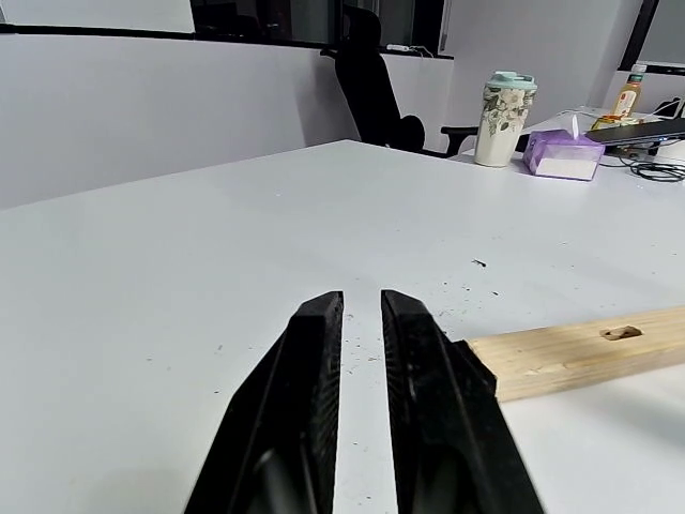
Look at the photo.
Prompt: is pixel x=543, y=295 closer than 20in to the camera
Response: Yes.

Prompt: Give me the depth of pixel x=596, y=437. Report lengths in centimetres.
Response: ~17.0cm.

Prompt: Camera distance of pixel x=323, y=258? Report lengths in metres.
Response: ~0.311m.

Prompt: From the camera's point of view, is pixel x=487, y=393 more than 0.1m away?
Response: No.

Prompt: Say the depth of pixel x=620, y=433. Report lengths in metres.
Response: ~0.171m.

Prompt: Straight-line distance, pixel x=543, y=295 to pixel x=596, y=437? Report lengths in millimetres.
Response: ~132mm.

